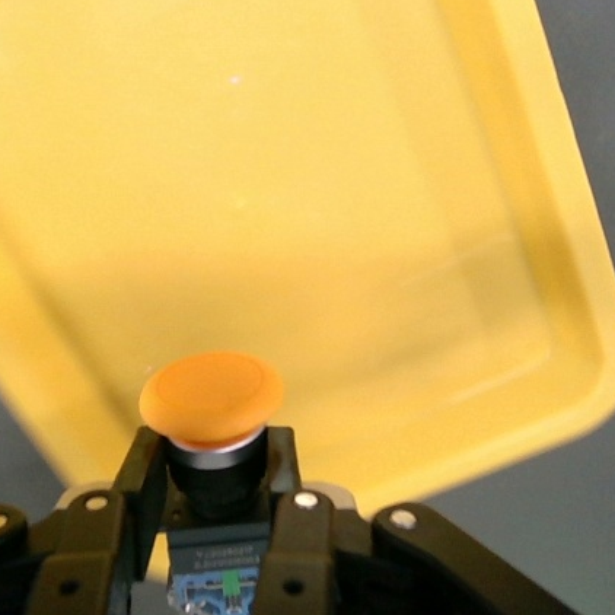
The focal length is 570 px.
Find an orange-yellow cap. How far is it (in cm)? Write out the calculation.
Position in the image: (212, 398)
Endpoints: (140, 400), (281, 400)
Apparent size = 281 - 140 = 141 px
Real size ~ 3.8 cm
Distance = focal length * real size / apparent size = 570 * 3.8 / 141 = 15.4 cm
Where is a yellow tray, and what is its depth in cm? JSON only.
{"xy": [140, 142], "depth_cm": 24.8}
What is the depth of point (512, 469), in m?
0.308
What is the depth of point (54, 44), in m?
0.234
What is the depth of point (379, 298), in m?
0.272
